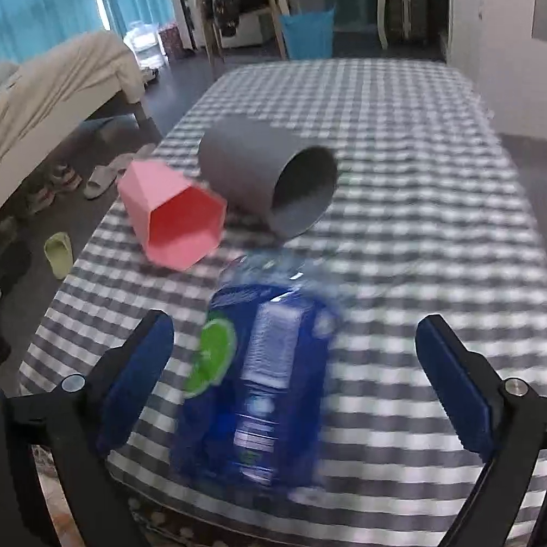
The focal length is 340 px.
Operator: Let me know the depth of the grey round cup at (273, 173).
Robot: 21.0 cm
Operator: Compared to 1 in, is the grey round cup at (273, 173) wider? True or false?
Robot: true
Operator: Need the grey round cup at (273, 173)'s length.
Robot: 11.4 cm
